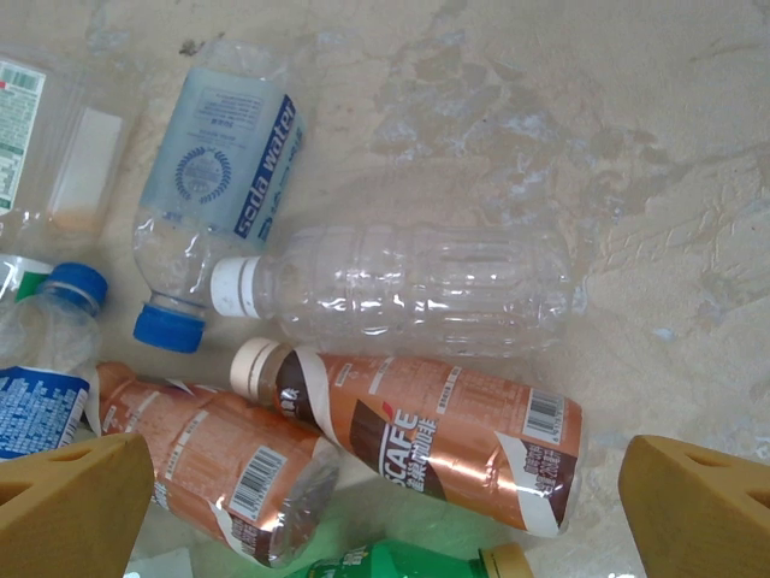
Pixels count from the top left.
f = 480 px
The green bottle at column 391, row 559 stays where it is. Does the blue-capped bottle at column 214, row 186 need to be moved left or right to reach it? right
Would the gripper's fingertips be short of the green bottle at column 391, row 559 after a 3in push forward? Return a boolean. false
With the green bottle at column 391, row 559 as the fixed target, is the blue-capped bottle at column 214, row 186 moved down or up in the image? down
